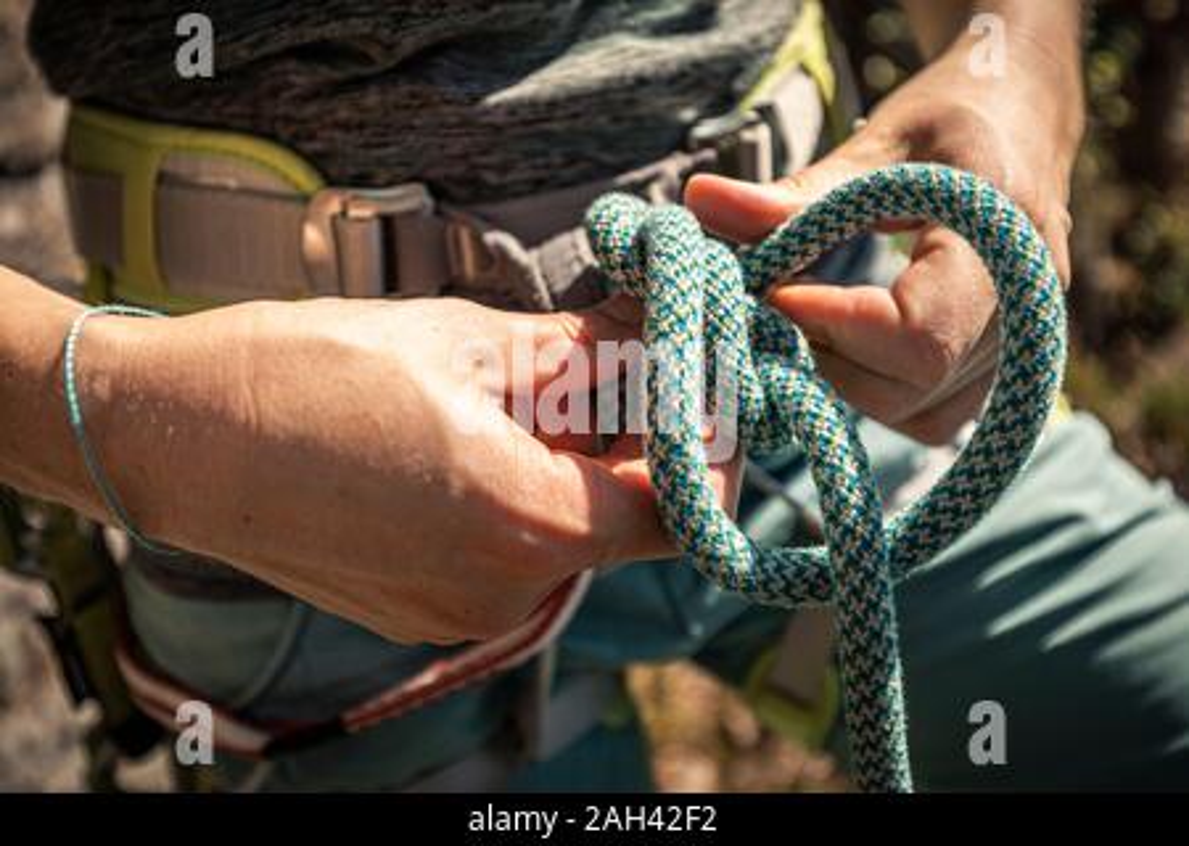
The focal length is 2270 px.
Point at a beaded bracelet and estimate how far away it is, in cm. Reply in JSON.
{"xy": [83, 429], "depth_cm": 51.2}
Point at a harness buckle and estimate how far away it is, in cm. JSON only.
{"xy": [360, 239], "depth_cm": 58.5}
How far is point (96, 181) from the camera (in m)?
0.627
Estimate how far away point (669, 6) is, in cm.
61.5
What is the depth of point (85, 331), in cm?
51.6
